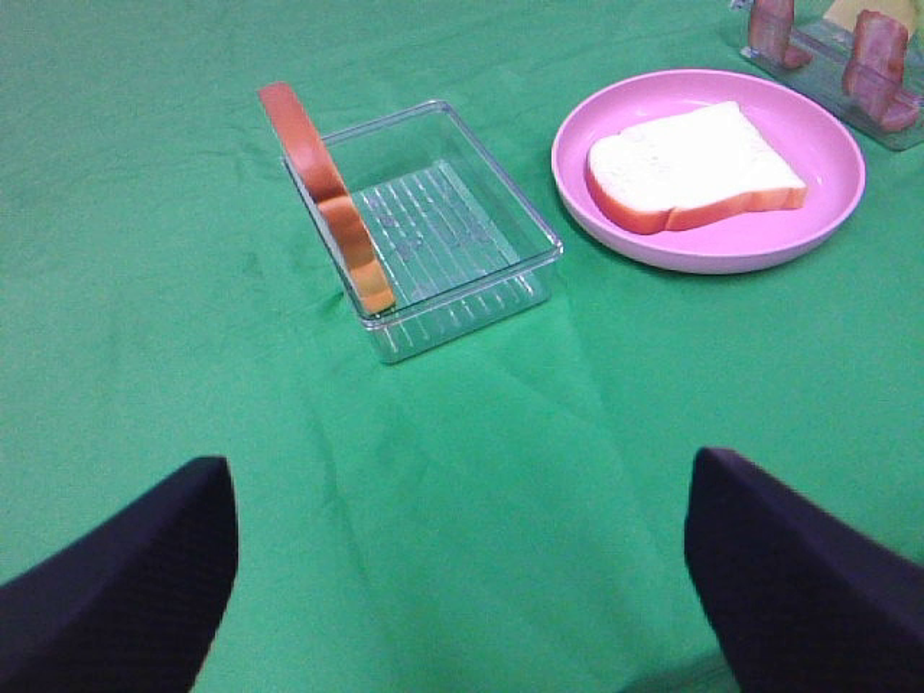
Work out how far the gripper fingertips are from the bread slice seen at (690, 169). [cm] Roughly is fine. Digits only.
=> 44
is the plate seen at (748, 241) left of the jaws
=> No.
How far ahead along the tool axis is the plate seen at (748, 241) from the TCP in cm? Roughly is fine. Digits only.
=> 37
